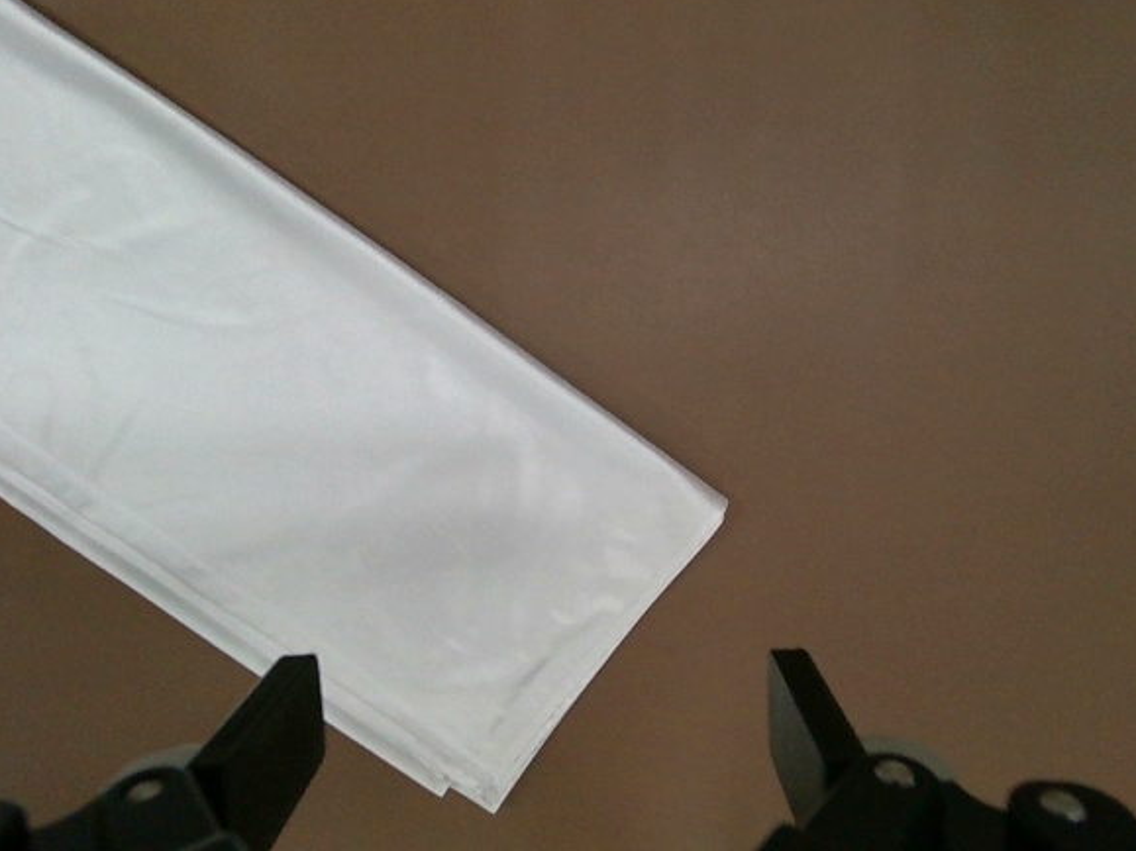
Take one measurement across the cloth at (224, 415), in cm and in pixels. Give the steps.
True size ≈ 36.8 cm
Opposite edges: (115, 575), (353, 230)
Size in pixels = √((353 − 115)² + (575 − 230)²) = 419 px
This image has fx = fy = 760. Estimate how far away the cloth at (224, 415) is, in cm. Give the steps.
Distance from the camera = focal length × true size / size in pixels = 760 × 36.8 / 419 = 66.7 cm
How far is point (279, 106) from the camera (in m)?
0.62
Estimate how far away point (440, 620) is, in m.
0.65
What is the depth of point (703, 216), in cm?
62.3
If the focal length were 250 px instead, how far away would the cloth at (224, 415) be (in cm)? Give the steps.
Distance from the camera = focal length × true size / size in pixels = 250 × 36.8 / 419 = 22.0 cm
